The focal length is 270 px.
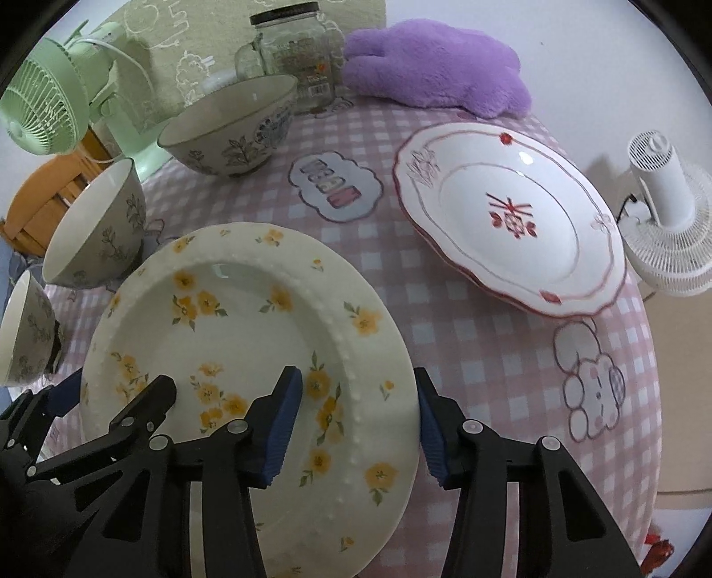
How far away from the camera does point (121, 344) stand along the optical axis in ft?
0.402

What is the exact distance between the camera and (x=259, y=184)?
0.204 m

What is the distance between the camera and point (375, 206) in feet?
0.593

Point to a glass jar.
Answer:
(294, 49)

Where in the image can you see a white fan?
(667,209)

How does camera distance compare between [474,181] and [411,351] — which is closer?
[411,351]

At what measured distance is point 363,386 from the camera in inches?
3.90

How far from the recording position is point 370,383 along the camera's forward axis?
99mm

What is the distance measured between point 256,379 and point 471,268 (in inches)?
4.57

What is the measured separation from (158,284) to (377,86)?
28.4 centimetres

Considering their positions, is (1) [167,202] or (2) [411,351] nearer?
(2) [411,351]

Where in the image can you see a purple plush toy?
(437, 70)

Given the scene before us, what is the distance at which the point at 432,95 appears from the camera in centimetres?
22.3

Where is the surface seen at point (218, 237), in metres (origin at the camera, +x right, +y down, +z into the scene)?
(-0.076, -0.038, 0.138)

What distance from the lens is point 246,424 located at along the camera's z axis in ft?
0.242

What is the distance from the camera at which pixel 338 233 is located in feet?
0.568

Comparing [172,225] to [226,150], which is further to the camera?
[172,225]

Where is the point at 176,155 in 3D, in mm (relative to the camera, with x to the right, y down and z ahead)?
(-132, -111, 150)

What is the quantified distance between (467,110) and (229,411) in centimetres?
36.6

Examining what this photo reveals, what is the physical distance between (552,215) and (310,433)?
219 millimetres
